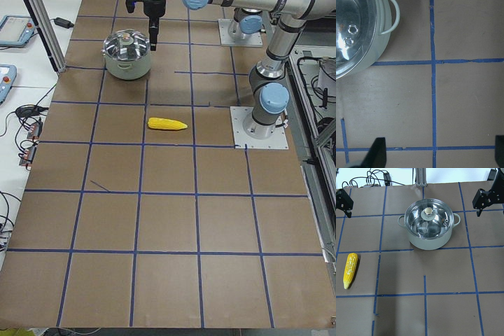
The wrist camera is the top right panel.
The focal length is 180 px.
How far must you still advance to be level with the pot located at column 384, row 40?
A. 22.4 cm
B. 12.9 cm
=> A.
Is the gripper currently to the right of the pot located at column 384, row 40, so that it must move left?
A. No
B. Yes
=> B.
